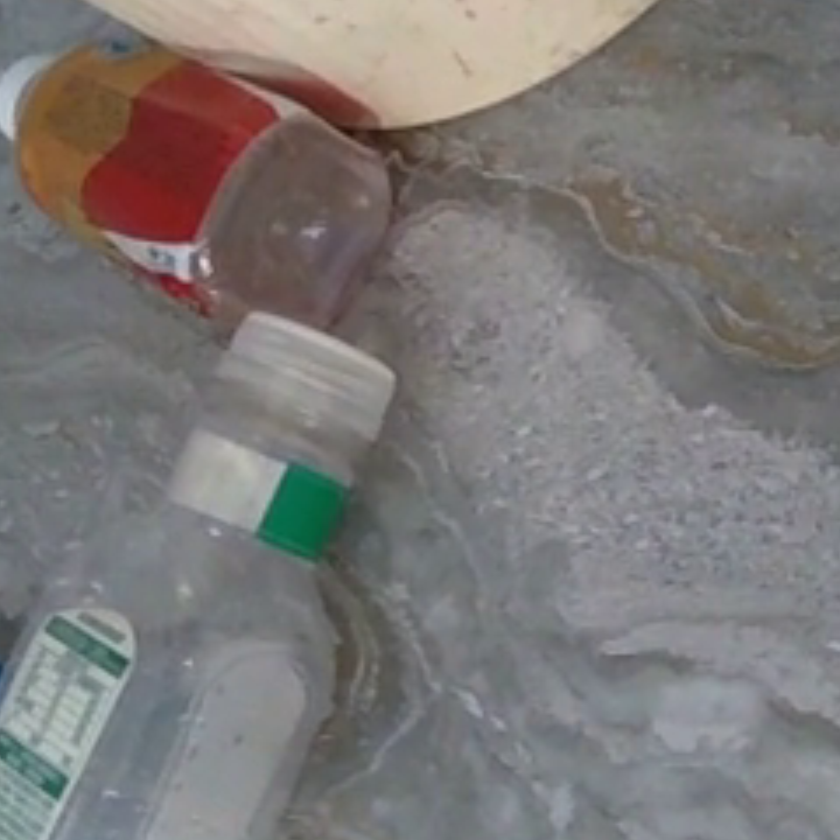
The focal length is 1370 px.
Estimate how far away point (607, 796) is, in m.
0.28
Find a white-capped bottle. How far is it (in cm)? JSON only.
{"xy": [159, 757], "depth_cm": 28.0}
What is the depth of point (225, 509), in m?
0.30
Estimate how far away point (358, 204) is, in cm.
35.5
